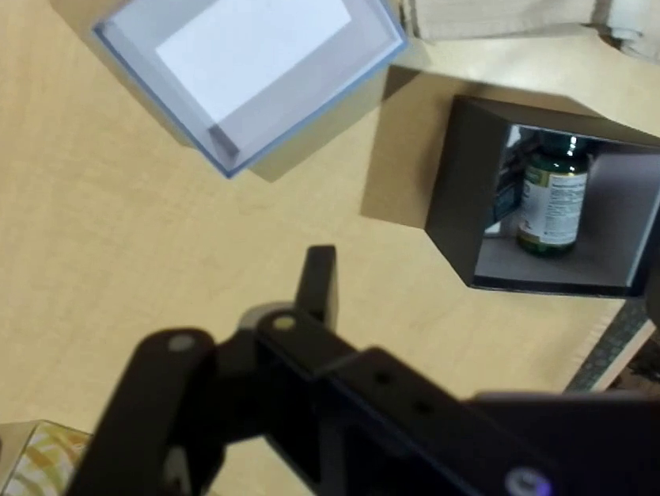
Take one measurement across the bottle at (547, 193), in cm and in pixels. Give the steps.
True size: about 4.8 cm
Edges: (523, 190), (582, 199)
Apparent size = sqrt((582 - 523)^2 + (199 - 190)^2) = 60 px
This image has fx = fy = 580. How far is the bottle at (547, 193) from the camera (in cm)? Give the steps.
Distance from the camera = focal length * true size / apparent size = 580 * 4.8 / 60 = 46.4 cm
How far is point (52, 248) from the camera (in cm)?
44.4
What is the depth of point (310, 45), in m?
0.433
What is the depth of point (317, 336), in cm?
11.1
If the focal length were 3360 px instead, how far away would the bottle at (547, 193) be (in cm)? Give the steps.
Distance from the camera = focal length * true size / apparent size = 3360 * 4.8 / 60 = 268.8 cm
